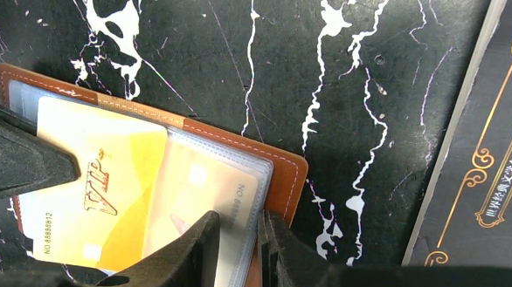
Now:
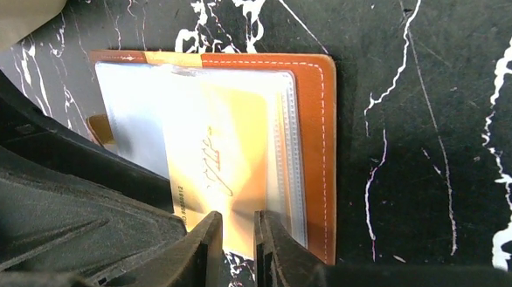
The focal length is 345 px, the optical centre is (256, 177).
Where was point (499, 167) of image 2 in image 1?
[312, 191]
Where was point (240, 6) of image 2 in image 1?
[118, 69]
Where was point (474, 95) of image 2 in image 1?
[292, 144]
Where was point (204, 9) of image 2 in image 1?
[84, 67]
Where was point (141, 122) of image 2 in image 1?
hidden
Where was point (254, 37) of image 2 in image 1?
[132, 94]
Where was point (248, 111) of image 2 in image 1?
[129, 155]
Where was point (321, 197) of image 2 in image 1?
hidden
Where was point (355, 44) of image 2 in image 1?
[212, 106]
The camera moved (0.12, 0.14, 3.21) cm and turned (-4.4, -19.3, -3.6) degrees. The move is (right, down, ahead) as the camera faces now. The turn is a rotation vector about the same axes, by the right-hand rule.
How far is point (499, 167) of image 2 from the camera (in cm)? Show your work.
Match in image 1: (312, 191)
Lens distortion: small
Without the rotation = (312, 191) rotated by (4.4, 19.3, 3.6) degrees = (443, 172)
Disparity in x = 443 - 499 = -56 px
Pixels from centre = 443 - 256 = 187 px
Depth = (focal length * move right - pixels from centre * move ahead) / disparity = (345 * 0.12 - 187 * 3.21) / (-56) = (41.4 - 600.27) / (-56) = -558.87 / (-56) = 10.0 cm
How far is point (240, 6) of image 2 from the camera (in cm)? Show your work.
Match in image 1: (118, 69)
Lens distortion: small
Without the rotation = (118, 69) rotated by (4.4, 19.3, 3.6) degrees = (246, 43)
Disparity in y = 43 - 6 = 37 px
Pixels from centre = 43 - 177 = -134 px
Depth = (focal length * move down - pixels from centre * move ahead) / disparity = (345 * 0.14 - (-134) * 3.21) / 37 = (48.3 - (-430.14)) / 37 = 478.44 / 37 = 12.9 cm
